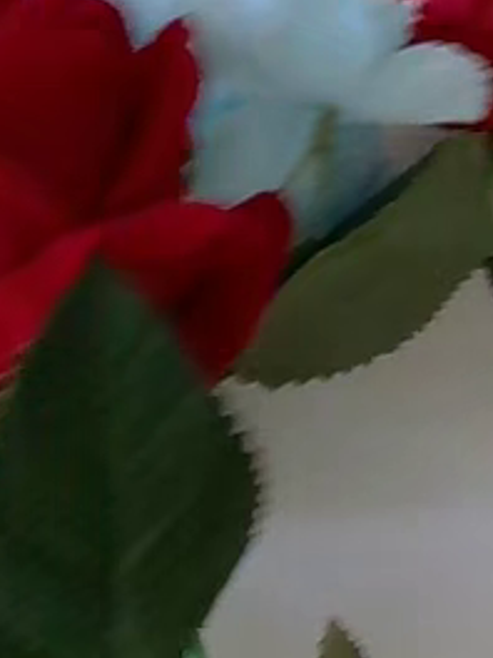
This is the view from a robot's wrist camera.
Could you tell me how far apart the surface at (3, 63) and the surface at (456, 542) really are? [centimetres] Roughly is fine. The segment joining the surface at (3, 63) and the surface at (456, 542) has a length of 19 centimeters.
How far is the surface at (36, 205) from me, looking through this camera? [centimetres] Roughly is fine. The surface at (36, 205) appears at a camera distance of 12 centimeters.
How far from the surface at (431, 654) is the surface at (287, 380)? [centimetres] Roughly is fine. The estimated distance from the surface at (431, 654) to the surface at (287, 380) is 8 centimeters.
Is the surface at (3, 63) more than 8 centimeters from where the picture was taken? Answer yes or no. yes
12 centimeters: is the surface at (456, 542) farther than that from the camera? Answer yes or no. yes
How much distance separates the camera from the surface at (287, 380)? [centimetres] Roughly is fine. In camera coordinates, the surface at (287, 380) has a depth of 24 centimeters.
